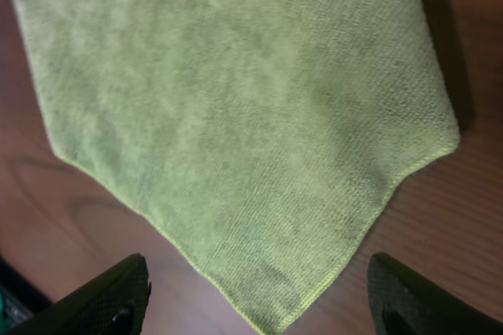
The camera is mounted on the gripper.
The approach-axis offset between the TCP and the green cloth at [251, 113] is 9.3 cm.
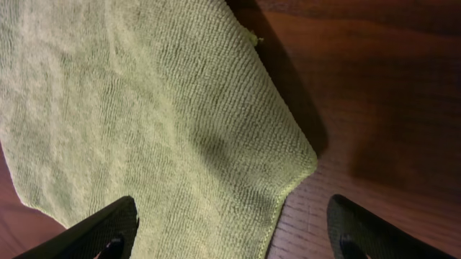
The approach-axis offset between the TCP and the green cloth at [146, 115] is 6.8 cm.
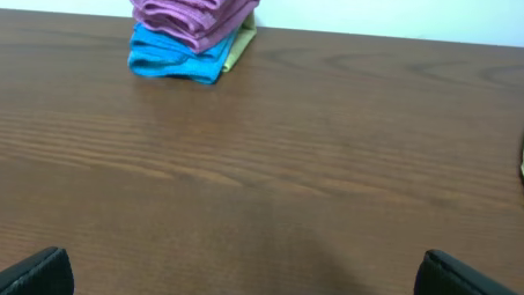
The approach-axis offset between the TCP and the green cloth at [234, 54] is 42.7 cm.
